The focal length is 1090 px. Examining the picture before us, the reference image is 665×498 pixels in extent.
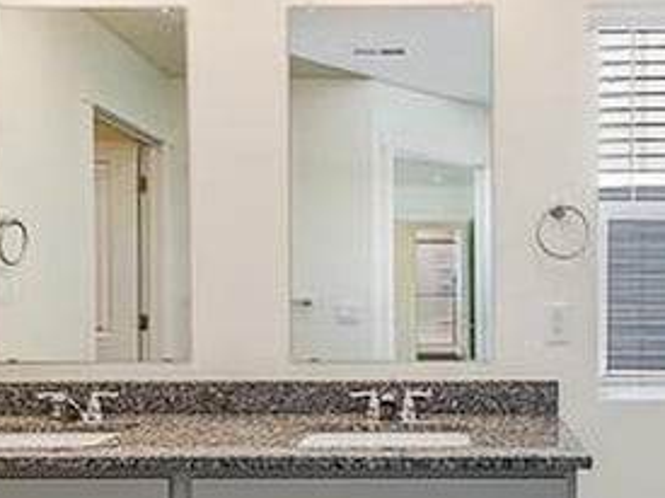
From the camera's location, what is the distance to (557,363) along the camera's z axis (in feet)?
10.2

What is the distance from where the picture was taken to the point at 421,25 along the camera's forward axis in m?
3.22

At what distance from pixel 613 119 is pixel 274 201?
3.37 feet

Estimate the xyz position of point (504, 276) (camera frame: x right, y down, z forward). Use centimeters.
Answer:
(50, 8, 315)

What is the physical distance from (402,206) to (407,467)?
96 centimetres

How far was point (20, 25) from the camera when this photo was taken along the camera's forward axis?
11.2 feet

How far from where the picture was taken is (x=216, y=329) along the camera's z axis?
3.27m

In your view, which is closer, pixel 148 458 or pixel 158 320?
pixel 148 458

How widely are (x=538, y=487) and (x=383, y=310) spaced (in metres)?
0.93

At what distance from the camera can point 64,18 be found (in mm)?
3388

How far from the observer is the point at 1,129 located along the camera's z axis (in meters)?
3.41

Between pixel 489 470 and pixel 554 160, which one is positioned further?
pixel 554 160

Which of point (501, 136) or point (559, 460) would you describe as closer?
point (559, 460)

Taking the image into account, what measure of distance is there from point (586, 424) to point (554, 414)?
0.11 m

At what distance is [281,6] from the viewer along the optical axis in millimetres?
3281

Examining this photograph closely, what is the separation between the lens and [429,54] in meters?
3.20

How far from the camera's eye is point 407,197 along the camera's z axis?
3.18 meters

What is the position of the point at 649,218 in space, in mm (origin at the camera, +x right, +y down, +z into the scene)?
(942, -93, 3157)

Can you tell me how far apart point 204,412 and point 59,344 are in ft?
1.57

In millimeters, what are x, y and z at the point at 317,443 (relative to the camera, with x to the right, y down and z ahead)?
(-33, 477, 2680)

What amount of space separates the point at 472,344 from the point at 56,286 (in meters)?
1.23
